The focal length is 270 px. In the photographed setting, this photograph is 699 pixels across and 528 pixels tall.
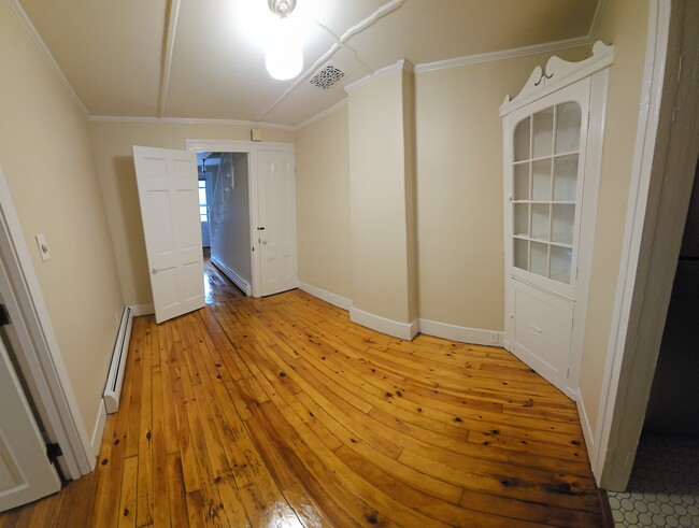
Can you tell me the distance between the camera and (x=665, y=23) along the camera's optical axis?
3.11ft

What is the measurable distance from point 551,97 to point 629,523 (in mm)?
2375

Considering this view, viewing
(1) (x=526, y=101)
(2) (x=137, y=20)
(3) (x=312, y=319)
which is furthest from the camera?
(3) (x=312, y=319)

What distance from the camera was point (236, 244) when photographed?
5133 mm

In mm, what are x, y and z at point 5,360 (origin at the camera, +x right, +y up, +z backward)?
(-1551, -437, -1237)

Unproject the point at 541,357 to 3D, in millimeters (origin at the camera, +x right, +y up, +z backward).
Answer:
(1497, -730, -2137)

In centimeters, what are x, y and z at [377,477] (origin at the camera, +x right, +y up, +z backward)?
(15, -110, -140)

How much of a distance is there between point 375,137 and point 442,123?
629 mm

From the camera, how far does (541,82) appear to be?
1.94 metres

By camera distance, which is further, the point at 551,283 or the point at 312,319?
the point at 312,319

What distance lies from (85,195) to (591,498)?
166 inches

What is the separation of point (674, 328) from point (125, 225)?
5139mm

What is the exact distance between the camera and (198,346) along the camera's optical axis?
9.26 feet

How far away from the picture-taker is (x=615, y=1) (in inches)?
58.3

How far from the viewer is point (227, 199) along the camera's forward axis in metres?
5.41

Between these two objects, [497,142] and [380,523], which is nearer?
[380,523]

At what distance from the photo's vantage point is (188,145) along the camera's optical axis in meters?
3.66

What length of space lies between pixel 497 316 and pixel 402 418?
53.5 inches

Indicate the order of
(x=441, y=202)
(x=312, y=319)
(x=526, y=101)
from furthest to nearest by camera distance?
1. (x=312, y=319)
2. (x=441, y=202)
3. (x=526, y=101)

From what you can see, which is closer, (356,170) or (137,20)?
(137,20)

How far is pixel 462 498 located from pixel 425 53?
2.99 meters

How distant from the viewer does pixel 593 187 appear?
1669mm

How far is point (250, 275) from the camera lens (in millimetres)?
4418
